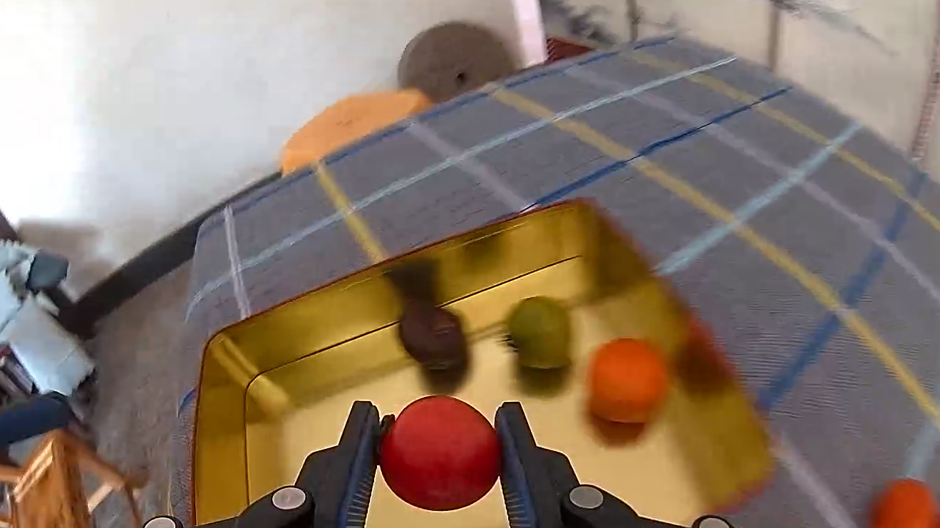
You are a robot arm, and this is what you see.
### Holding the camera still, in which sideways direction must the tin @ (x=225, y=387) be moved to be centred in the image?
right

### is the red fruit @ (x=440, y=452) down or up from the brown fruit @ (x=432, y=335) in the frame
down

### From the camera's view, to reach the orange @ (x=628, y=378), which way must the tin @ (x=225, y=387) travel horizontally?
right

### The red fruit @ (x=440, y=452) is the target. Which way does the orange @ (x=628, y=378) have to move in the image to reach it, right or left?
left

